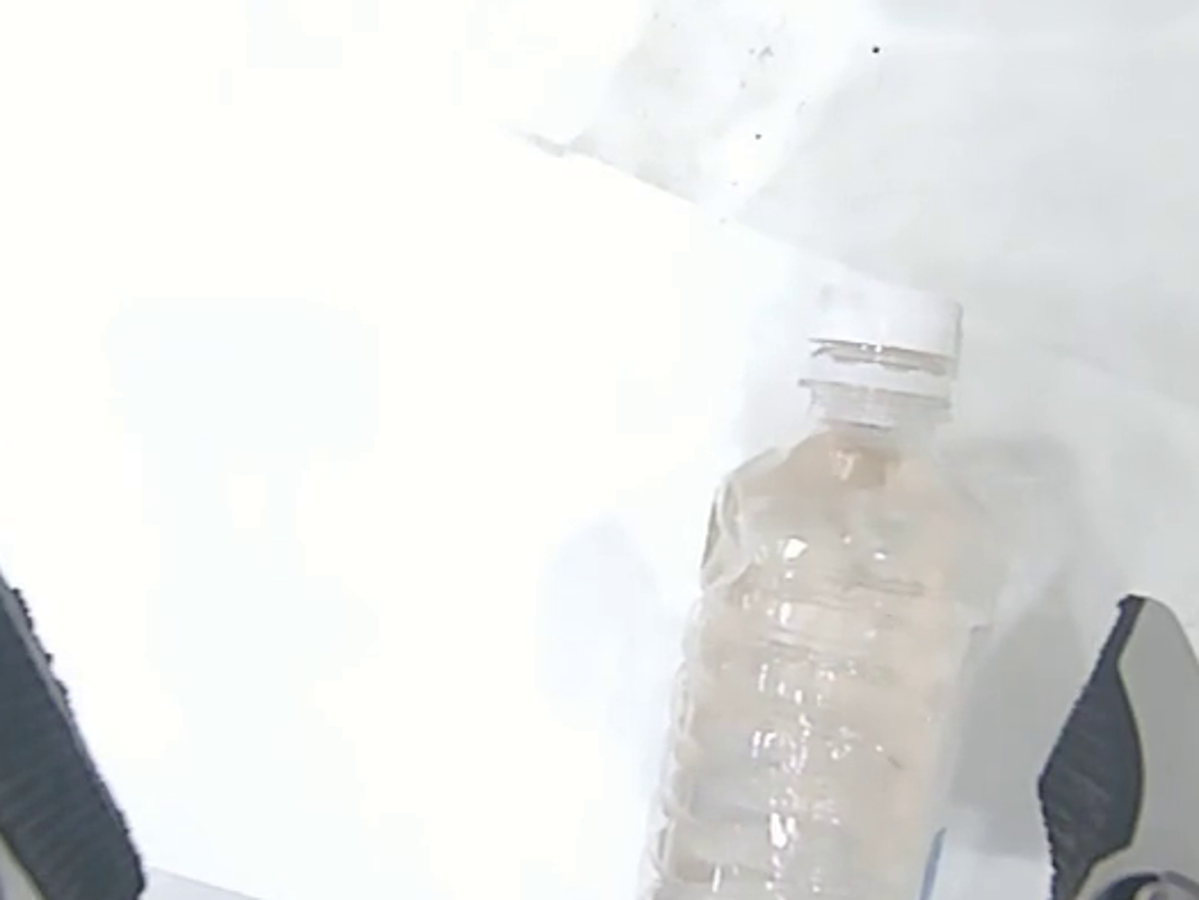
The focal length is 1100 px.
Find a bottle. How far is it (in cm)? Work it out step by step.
Position in the image: (846, 565)
Edges: (679, 682), (954, 740)
Size in the image = sqrt((954 - 679)**2 + (740 - 682)**2) = 281 px
Real size ~ 5.8 cm
Distance from the camera = focal length * real size / size in the image = 1100 * 5.8 / 281 = 22.7 cm
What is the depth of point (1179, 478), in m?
0.25
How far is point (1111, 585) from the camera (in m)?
0.26
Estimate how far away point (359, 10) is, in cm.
26.6
